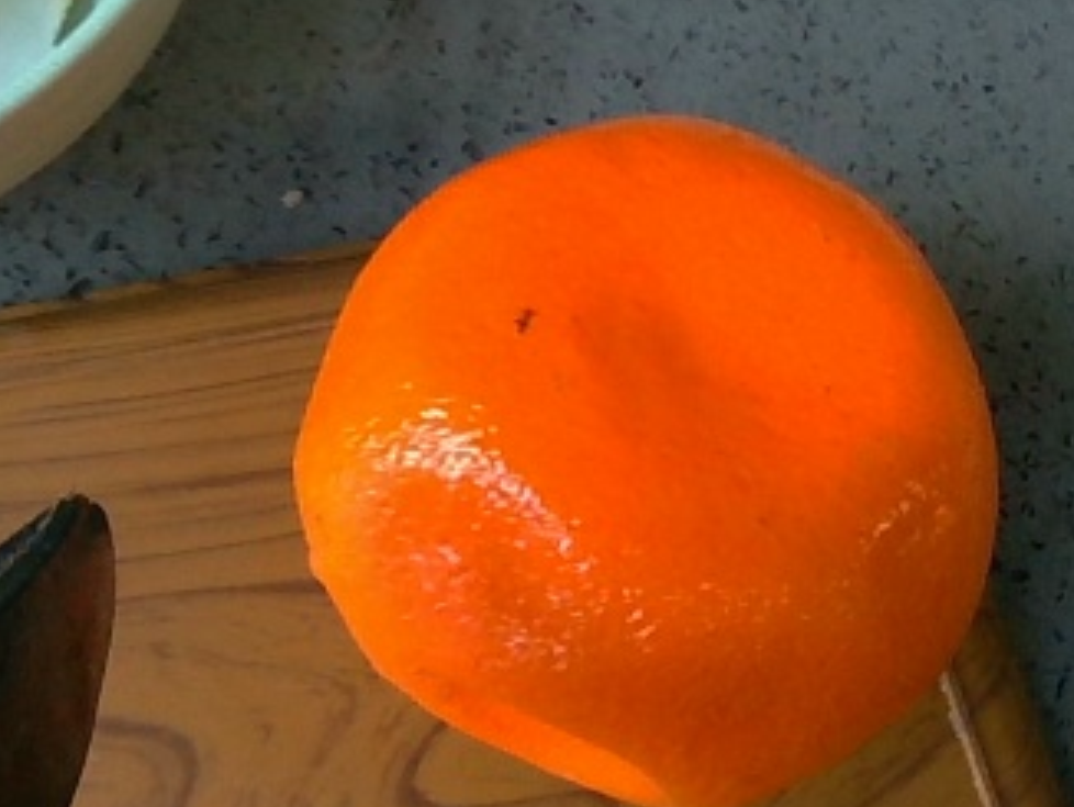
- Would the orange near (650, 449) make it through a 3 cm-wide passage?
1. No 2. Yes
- 1
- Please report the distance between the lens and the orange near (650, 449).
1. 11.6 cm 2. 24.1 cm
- 1
